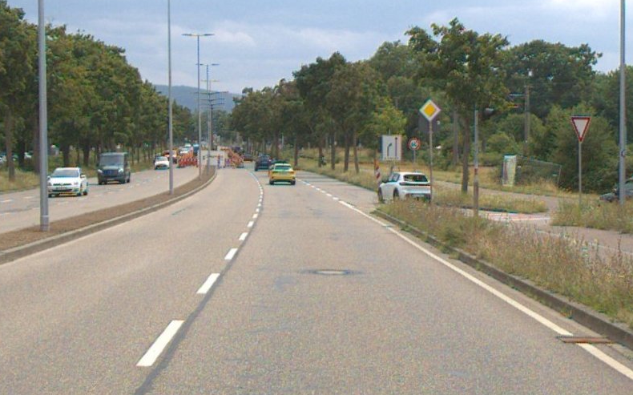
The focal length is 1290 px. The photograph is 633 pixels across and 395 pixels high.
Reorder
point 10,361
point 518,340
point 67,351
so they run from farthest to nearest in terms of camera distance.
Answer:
point 518,340
point 67,351
point 10,361

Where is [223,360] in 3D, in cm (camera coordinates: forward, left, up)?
(1044, 75, -125)

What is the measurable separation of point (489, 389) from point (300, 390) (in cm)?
135

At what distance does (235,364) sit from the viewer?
1016 centimetres

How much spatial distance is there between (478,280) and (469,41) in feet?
140

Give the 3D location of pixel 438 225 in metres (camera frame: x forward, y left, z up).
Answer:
(27.21, -2.58, -0.56)

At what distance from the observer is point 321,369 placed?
10.0 metres

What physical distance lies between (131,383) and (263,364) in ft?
4.14

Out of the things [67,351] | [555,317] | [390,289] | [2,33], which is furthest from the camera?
[2,33]

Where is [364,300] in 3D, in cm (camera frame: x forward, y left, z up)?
(1533, -56, -116)

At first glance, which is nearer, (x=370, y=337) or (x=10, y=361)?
(x=10, y=361)

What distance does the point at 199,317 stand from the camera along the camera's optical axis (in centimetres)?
1337

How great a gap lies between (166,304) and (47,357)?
4211mm

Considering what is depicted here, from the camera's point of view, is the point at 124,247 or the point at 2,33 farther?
the point at 2,33

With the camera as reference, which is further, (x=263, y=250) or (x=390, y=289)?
(x=263, y=250)

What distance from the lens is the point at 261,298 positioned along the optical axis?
50.5ft

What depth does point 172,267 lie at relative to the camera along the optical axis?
65.2 feet

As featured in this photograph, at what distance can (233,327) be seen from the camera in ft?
41.8

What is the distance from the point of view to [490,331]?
40.9ft

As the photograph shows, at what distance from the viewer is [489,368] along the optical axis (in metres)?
10.1

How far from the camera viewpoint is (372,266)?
20.4m

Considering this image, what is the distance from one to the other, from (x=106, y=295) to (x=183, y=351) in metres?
4.86

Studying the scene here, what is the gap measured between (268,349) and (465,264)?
1102 centimetres
